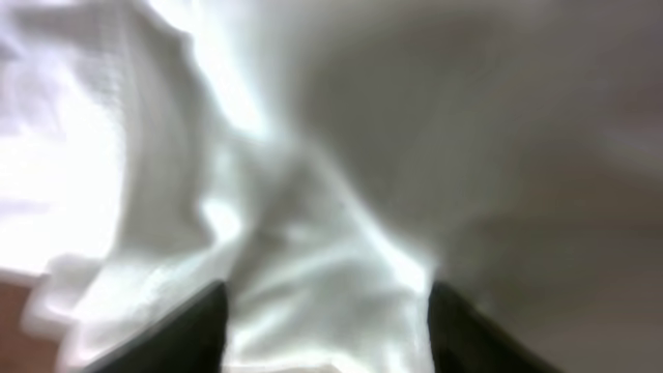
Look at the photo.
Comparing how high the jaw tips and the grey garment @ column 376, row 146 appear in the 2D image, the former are lower.
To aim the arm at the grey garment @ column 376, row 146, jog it 1.5 cm right and 3.7 cm up.
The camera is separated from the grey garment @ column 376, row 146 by 10.8 cm.
